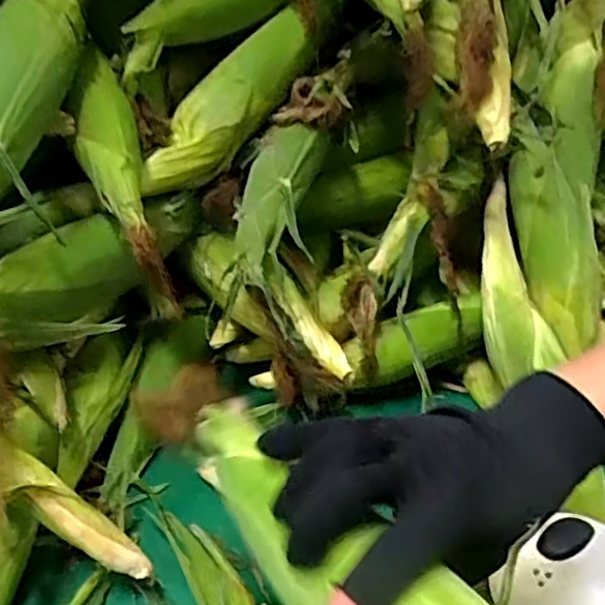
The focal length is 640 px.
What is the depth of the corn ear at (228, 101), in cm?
59.0
